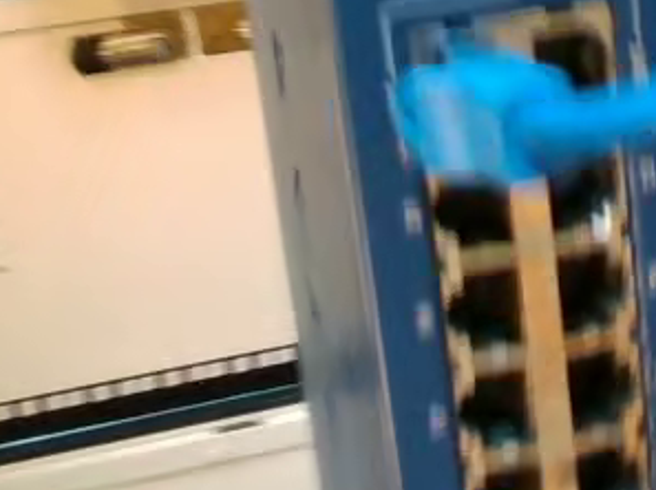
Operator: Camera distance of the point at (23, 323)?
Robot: 281.7 centimeters
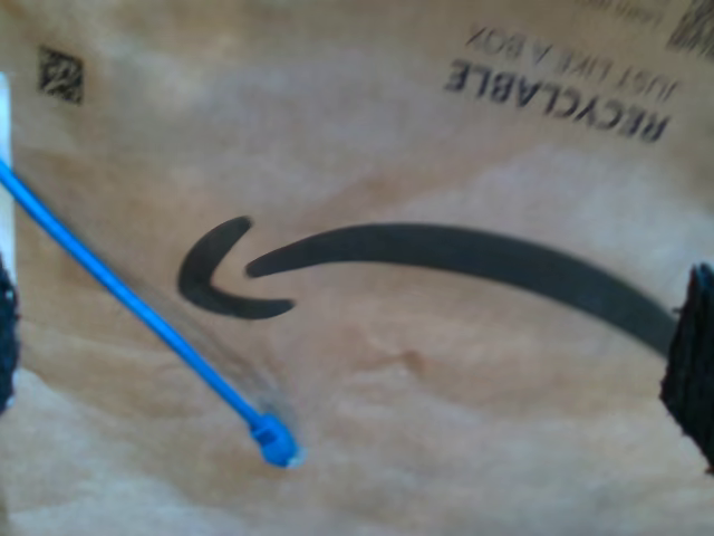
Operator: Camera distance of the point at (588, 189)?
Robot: 28.7 centimeters
